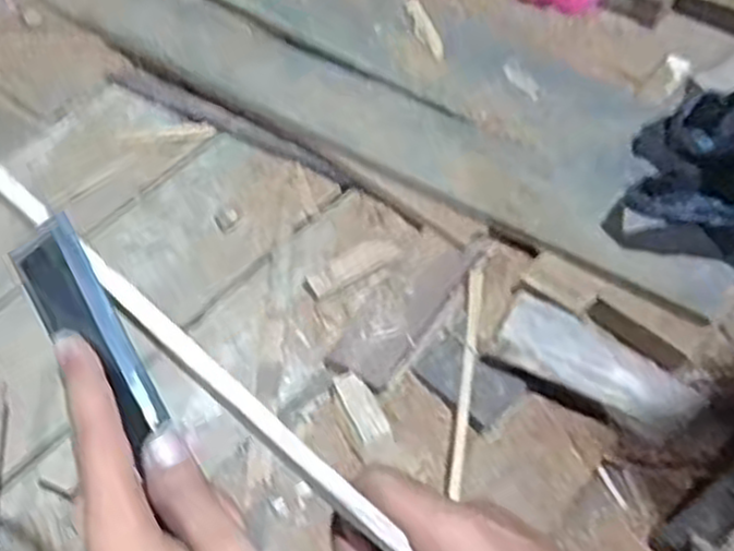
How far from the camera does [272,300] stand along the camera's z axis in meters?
0.979

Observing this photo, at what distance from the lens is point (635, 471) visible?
35.01 inches

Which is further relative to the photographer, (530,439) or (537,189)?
(537,189)

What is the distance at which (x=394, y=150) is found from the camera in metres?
1.078

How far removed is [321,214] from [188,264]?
0.179 metres

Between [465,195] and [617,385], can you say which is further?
[465,195]

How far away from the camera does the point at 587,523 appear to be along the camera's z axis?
2.820ft

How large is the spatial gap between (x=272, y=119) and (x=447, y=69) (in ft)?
0.763

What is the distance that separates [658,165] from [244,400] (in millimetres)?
818

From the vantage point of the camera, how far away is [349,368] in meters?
0.909

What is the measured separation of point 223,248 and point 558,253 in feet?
1.269

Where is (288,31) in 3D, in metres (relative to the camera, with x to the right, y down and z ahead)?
(-0.114, -0.329, 1.197)

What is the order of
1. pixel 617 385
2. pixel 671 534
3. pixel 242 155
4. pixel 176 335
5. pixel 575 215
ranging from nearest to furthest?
pixel 176 335
pixel 671 534
pixel 617 385
pixel 575 215
pixel 242 155

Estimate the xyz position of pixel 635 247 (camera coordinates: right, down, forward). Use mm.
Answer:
(282, -25, 976)

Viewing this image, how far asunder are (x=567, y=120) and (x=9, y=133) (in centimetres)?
72.6

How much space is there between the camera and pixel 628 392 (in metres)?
0.896

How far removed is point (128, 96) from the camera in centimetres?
117.0

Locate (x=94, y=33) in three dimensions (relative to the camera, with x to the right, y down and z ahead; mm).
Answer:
(-401, -351, 1228)

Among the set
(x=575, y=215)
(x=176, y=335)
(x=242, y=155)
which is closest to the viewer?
(x=176, y=335)

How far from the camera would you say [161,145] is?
1.128 m

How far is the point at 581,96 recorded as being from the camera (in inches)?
44.04

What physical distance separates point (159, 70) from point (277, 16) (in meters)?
0.178
